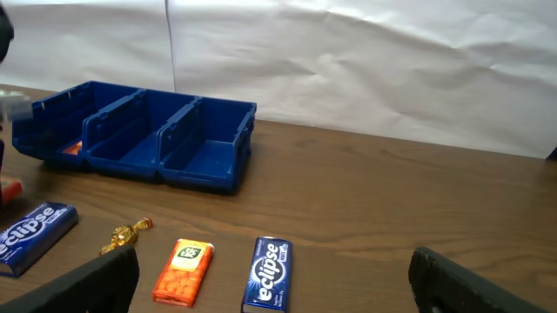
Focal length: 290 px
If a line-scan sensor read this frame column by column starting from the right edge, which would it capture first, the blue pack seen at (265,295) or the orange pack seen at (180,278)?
the blue pack
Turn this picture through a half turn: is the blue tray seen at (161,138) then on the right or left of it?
right
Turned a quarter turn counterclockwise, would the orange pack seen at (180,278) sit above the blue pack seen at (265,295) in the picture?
no
